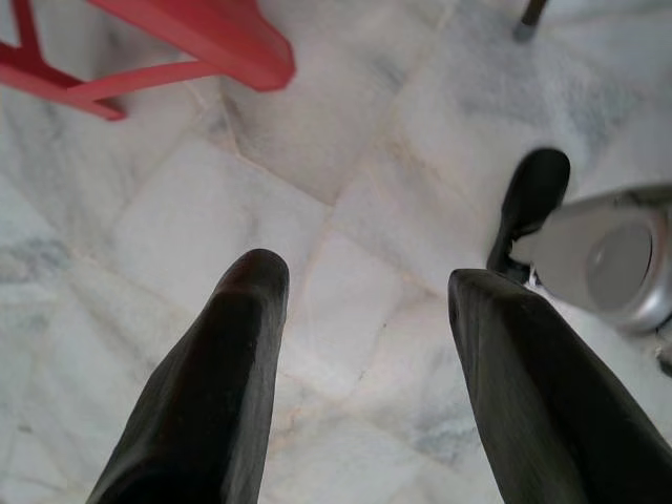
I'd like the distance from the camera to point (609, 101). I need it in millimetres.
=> 551
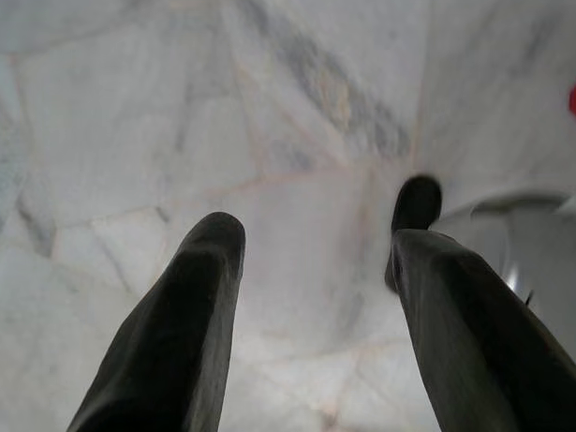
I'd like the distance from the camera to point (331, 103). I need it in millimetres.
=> 618
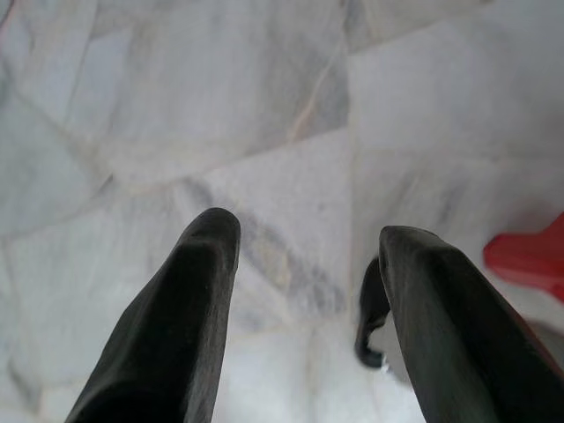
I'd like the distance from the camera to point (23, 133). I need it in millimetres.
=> 815
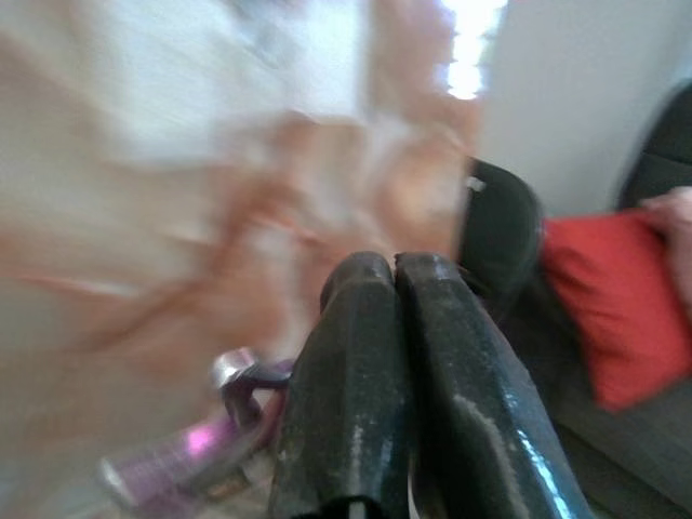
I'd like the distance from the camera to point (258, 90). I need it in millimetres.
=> 161
